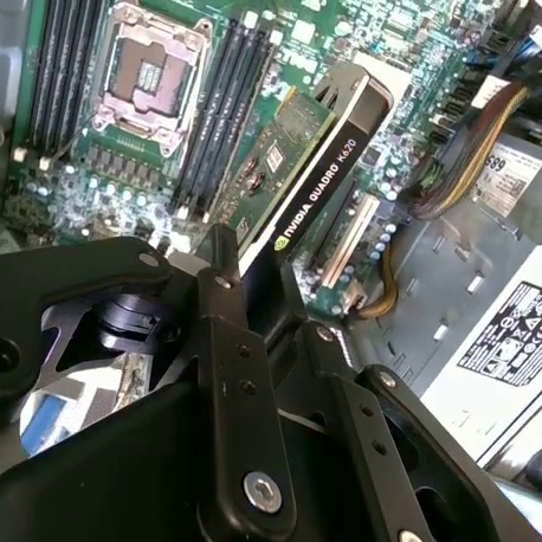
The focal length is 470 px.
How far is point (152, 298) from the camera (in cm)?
10.5
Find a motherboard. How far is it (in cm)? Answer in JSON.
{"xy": [149, 97], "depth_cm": 35.2}
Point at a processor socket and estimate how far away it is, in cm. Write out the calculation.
Location: (152, 68)
Edge pixels: (97, 69), (199, 91)
Size in the image = √((199 - 97)² + (91 - 69)²) = 104 px
Actual size ≈ 7.7 cm
Distance = focal length × actual size / size in the image = 470 × 7.7 / 104 = 34.8 cm
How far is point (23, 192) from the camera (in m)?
0.393
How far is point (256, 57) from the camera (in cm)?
33.7
